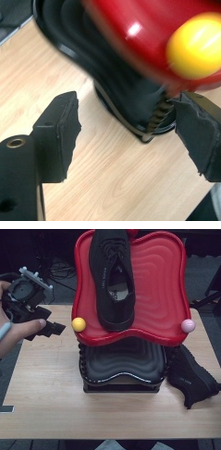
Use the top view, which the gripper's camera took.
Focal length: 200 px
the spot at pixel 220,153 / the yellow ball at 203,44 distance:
4.9 cm
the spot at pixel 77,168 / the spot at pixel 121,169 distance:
9.4 cm
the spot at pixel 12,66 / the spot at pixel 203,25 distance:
50.9 cm
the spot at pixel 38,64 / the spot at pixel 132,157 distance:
32.1 cm
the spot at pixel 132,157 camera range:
42.2 cm
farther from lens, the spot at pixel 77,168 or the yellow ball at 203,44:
The spot at pixel 77,168
